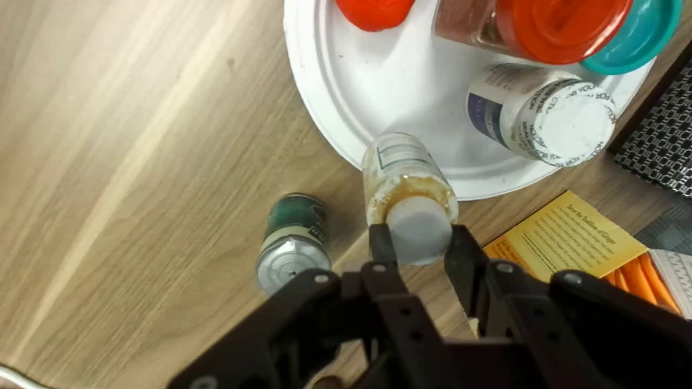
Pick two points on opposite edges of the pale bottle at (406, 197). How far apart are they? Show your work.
True span ≈ 4.1 cm
Edge pixels: (364, 201), (454, 194)
Span in pixels = √((454 - 364)² + (201 - 194)²) = 90 px
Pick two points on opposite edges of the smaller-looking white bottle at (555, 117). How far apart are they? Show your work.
True span ≈ 8.3 cm
Edge pixels: (468, 92), (610, 134)
Span in pixels = √((610 - 468)² + (134 - 92)²) = 148 px
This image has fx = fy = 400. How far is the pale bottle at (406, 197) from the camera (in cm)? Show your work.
Depth = focal length × true span / span in pixels = 400 × 4.1 / 90 = 18.2 cm
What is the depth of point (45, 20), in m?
0.229
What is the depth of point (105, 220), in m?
0.284
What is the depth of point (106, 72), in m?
0.242
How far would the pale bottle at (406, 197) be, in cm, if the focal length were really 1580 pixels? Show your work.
Depth = focal length × true span / span in pixels = 1580 × 4.1 / 90 = 72.0 cm
